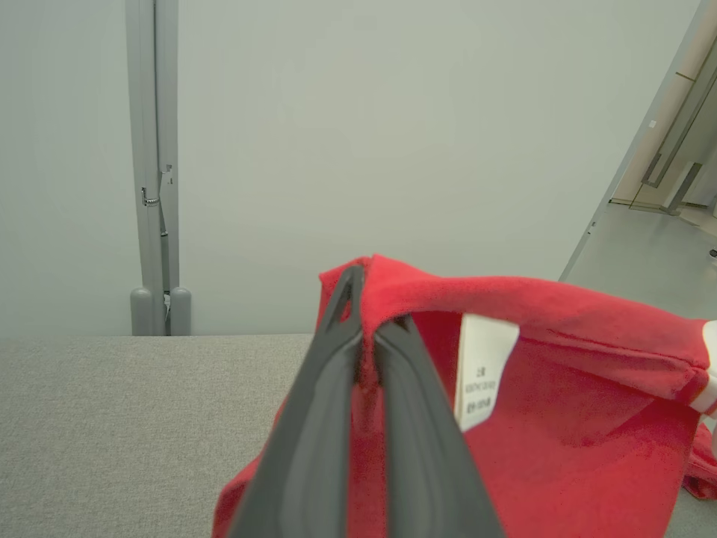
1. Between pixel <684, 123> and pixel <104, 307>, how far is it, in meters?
4.028 meters
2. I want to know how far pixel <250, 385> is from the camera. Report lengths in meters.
0.412 meters
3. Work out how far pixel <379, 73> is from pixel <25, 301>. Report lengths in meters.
0.756 meters
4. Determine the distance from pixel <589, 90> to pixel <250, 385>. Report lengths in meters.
0.809 meters
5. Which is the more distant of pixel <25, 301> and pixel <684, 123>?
Pixel <684, 123>
